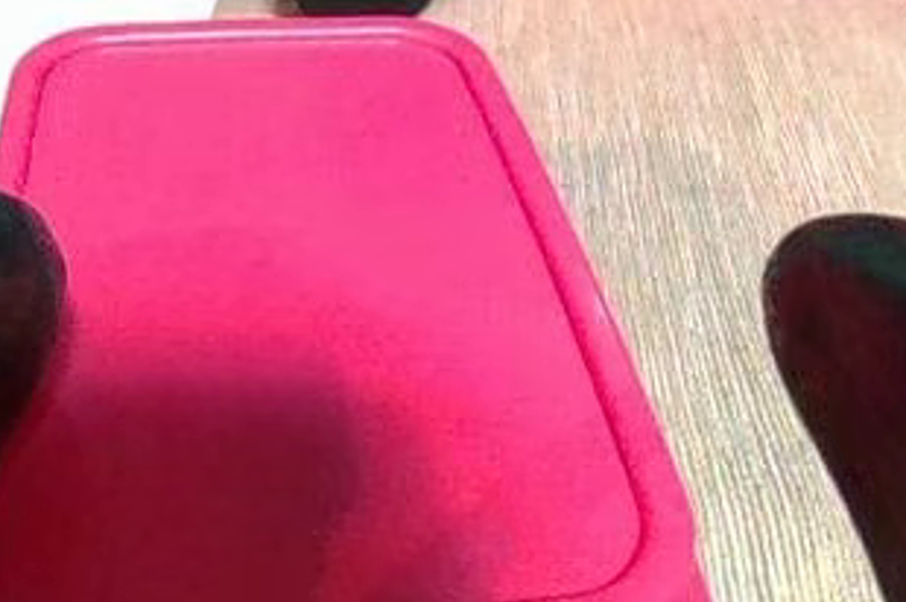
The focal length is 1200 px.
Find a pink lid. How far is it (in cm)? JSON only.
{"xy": [317, 314], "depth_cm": 12.0}
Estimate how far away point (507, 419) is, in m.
0.11
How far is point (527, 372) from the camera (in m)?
0.12
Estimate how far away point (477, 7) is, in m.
0.31
